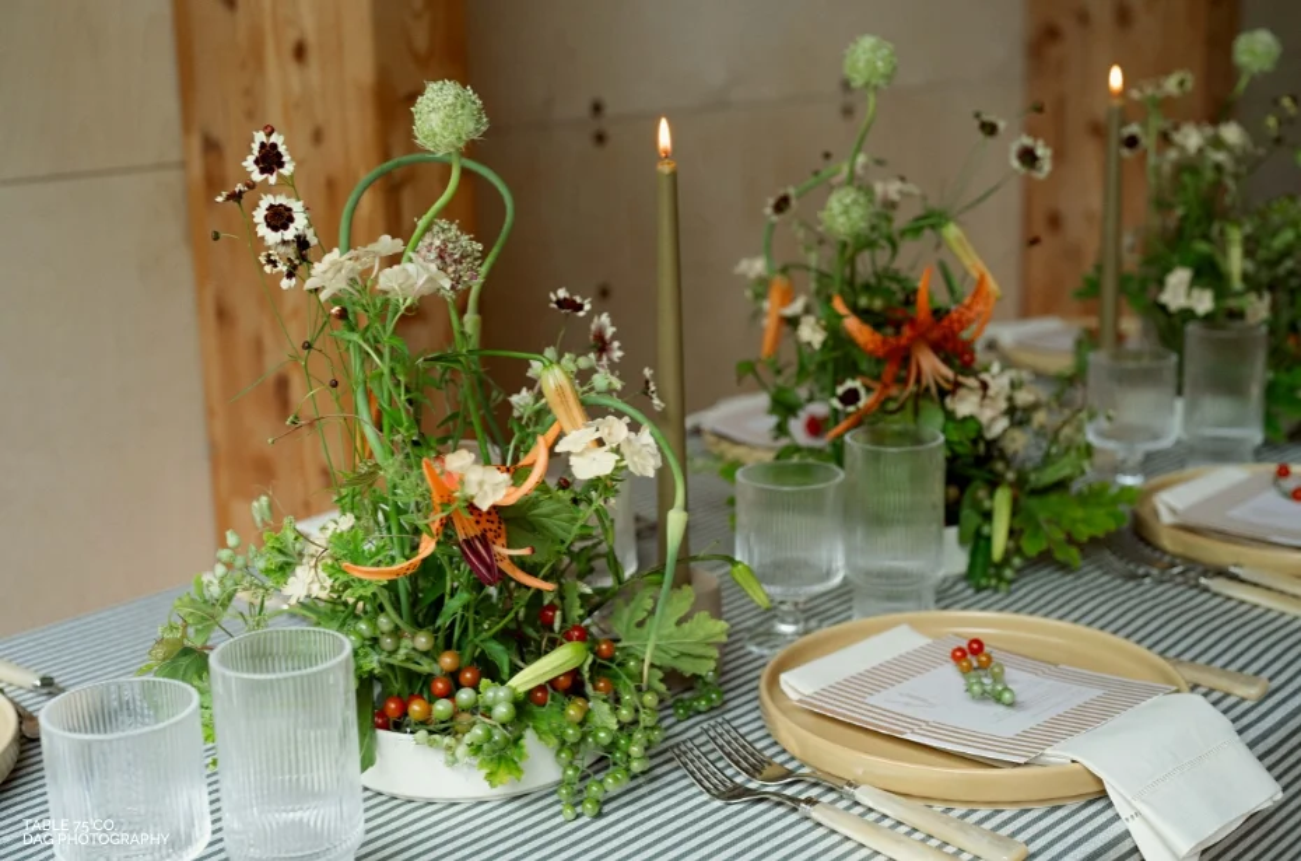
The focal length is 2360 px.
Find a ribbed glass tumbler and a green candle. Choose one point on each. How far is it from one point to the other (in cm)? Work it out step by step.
Ribbed glass tumbler: pixel (894, 517), depth: about 160.8 cm
Green candle: pixel (669, 336), depth: about 147.9 cm
Offset across the image: about 19.5 cm
Depth offset = 160.8 - 147.9 = 12.9 cm
Total distance = sqrt(offset across the image^2 + depth offset^2) = sqrt(19.5^2 + 12.9^2) = 23.4 cm
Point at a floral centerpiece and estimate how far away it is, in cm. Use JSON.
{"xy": [458, 507], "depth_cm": 129.0}
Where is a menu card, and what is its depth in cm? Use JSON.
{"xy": [971, 721], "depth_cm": 141.2}
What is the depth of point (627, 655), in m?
1.405
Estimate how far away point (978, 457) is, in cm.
178.1
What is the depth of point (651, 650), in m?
1.380
